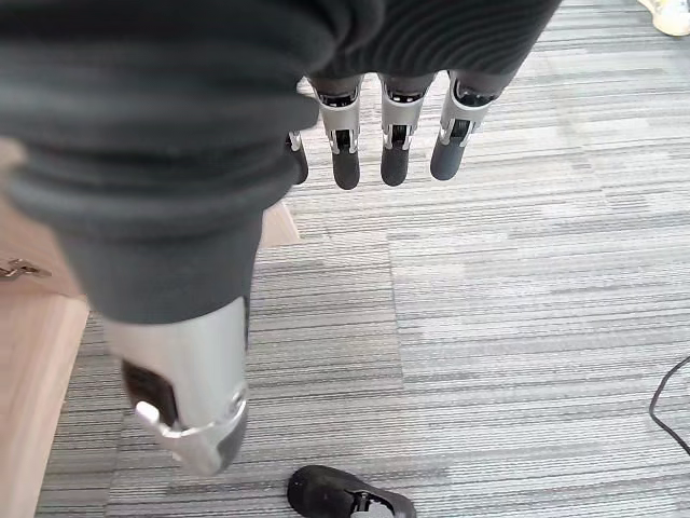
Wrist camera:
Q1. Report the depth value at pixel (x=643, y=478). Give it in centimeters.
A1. I'd say 47.3 cm.

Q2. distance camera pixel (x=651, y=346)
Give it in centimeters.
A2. Approximately 53.8 cm.

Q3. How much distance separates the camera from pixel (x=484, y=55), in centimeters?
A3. The camera is 8.4 cm from pixel (x=484, y=55).

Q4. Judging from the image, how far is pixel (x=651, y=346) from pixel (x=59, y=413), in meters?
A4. approx 0.954 m

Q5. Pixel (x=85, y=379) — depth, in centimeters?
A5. I'd estimate 57.0 cm.

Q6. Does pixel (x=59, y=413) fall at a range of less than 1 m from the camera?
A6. Yes

